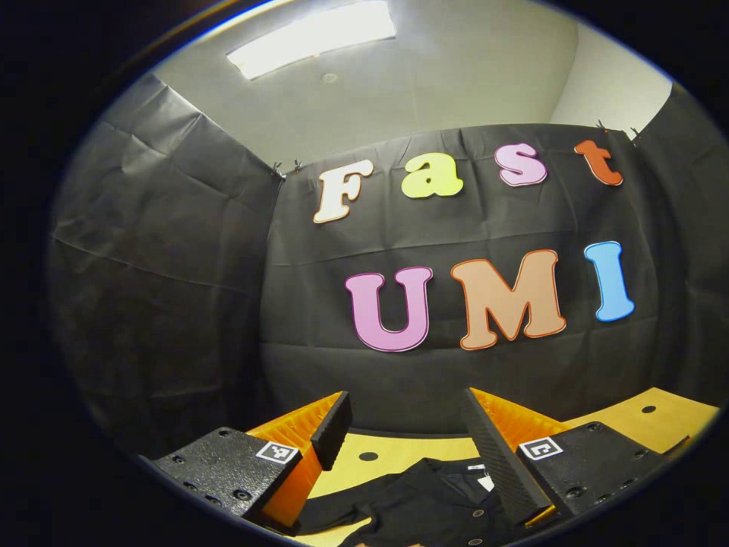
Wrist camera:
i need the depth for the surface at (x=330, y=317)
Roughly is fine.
approximately 0.81 m
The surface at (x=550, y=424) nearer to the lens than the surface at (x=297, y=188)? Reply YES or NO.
YES
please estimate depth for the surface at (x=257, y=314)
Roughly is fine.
approximately 0.92 m
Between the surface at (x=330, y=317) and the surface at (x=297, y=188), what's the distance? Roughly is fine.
approximately 0.74 m
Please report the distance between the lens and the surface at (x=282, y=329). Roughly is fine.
approximately 0.88 m
